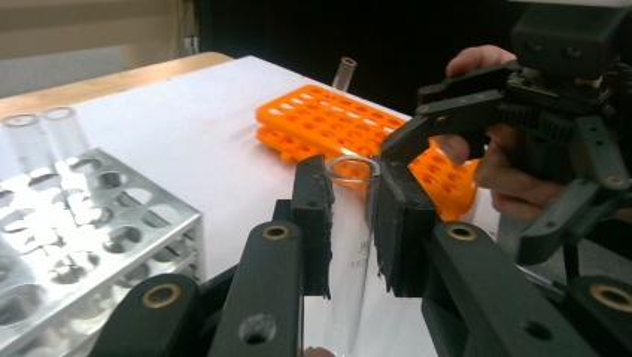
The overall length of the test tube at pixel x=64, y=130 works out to 3.0 centimetres.
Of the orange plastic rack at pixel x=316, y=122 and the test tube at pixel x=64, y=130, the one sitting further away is the orange plastic rack.
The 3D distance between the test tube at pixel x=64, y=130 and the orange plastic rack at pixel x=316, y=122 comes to 23.0 centimetres.
